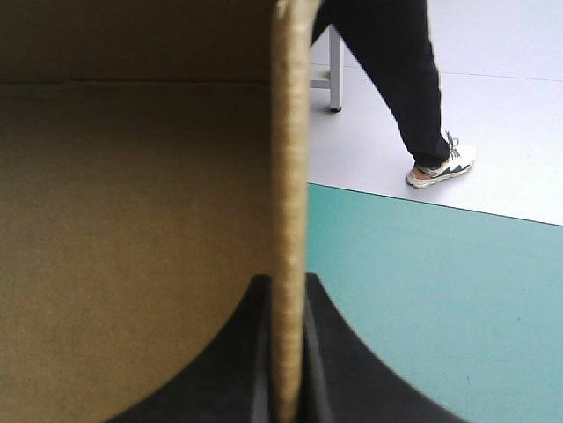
depth of the spot at <478, 89>
Report lengths in cm. Roughly is fine. Number only. -> 225
Tell which is farther away: the spot at <446, 281> or the spot at <508, 109>. -> spot at <508, 109>
Check whether the distance from the camera to the spot at <372, 129> exceeds 100 centimetres. -> yes
